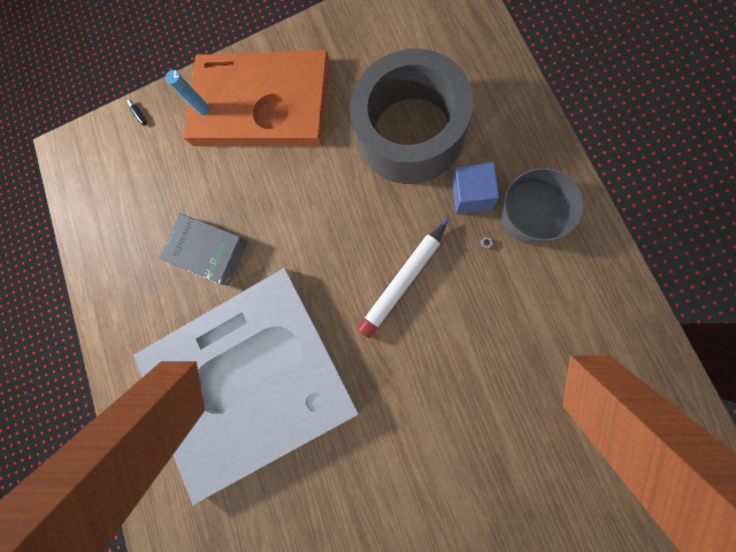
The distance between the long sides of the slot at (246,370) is 0.051 m.
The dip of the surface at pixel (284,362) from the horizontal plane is 0°.
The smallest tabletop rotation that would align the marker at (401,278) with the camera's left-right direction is 53°.
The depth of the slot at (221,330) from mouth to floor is 0.009 m.
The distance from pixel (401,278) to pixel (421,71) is 0.189 m.
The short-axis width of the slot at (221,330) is 0.012 m.
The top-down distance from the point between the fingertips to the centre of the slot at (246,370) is 0.149 m.
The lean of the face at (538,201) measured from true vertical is 90°.
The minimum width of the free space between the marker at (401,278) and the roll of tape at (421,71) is 0.046 m.
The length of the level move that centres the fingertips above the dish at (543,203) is 0.172 m.
